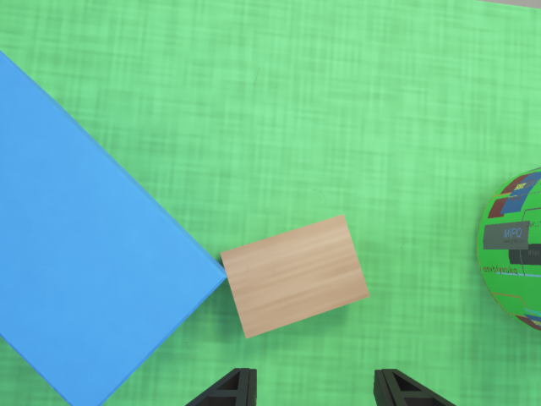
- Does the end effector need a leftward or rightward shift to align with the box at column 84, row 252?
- Relative to my fingers, the box at column 84, row 252 is on my left.
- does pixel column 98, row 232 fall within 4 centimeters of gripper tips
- No
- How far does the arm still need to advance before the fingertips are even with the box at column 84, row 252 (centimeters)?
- Measured along the approach axis, the fingertips are short of the box at column 84, row 252 by 2 centimeters.
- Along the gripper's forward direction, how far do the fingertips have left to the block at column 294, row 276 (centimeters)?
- The remaining forward travel before the fingers are even with the block at column 294, row 276 is 6 centimeters.
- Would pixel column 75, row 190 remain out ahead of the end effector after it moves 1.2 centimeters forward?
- Yes
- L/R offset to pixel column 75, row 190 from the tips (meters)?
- The sideways correction needed to align the end effector with pixel column 75, row 190 is 0.07 meters left.
